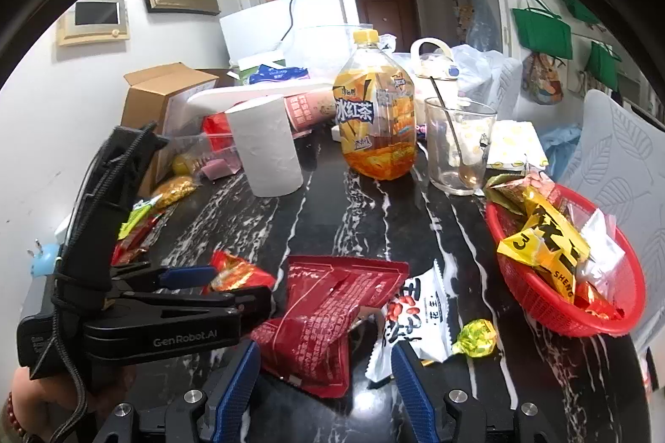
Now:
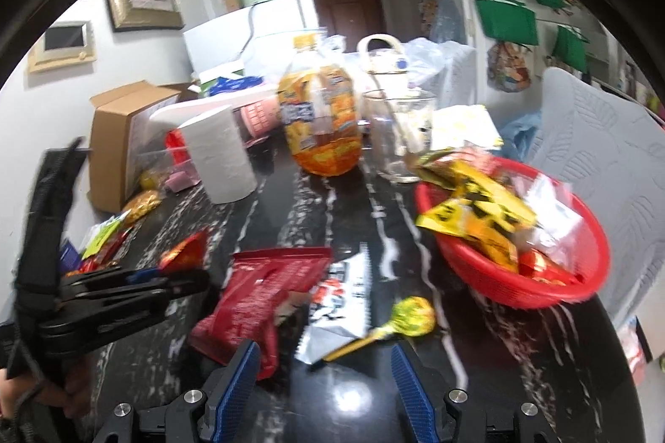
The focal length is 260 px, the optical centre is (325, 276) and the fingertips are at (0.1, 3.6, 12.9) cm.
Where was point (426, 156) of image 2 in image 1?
[497, 176]
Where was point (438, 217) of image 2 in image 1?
[514, 244]
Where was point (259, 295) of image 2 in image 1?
[333, 309]
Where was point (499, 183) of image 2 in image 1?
[561, 213]
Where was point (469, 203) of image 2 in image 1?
[543, 234]
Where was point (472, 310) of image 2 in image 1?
[526, 334]
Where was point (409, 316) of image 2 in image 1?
[477, 339]
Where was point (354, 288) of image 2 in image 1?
[428, 308]
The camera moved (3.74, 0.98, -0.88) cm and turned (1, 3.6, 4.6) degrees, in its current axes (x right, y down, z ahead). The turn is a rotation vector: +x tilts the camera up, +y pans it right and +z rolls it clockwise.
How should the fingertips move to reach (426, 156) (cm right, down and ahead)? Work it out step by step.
Same point in image 1: (497, 176)
Lens distortion: too large to triangulate
Depth ~ 17.9 cm
Right of the camera ~ 8.0 cm
Down from the camera ~ -9.5 cm
Offset = (right, down, depth) - fingertips = (8.0, -9.5, 17.9) - (0.1, 3.6, 12.9) = (7.9, -13.1, 5.0) cm
If I closed now, would that point be between the fingertips? no
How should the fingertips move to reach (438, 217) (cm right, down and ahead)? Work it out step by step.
Same point in image 1: (514, 244)
Lens distortion: too large to triangulate
Depth ~ 14.4 cm
Right of the camera ~ 6.8 cm
Down from the camera ~ -3.6 cm
Offset = (right, down, depth) - fingertips = (6.8, -3.6, 14.4) - (0.1, 3.6, 12.9) = (6.7, -7.2, 1.5) cm
If I closed now, would that point be between the fingertips? no
